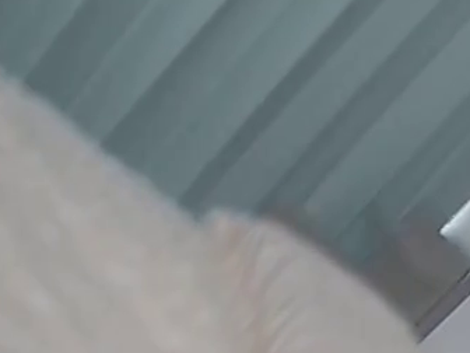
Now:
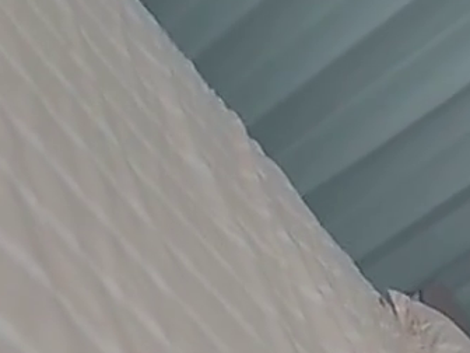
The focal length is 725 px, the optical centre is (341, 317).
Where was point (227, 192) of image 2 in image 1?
out of view
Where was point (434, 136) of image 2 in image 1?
[229, 38]
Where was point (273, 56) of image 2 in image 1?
out of view
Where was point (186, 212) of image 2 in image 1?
out of view
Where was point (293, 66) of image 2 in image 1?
out of view
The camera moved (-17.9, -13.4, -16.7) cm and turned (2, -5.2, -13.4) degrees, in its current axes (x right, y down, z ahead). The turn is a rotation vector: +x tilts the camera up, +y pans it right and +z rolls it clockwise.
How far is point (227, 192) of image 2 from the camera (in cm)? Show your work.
In image 1: out of view, so can't triangulate
Depth by eye: about 104.2 cm
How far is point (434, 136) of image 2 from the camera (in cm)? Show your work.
In image 1: (229, 38)
Lens distortion: too large to triangulate
Depth by eye: about 163.8 cm
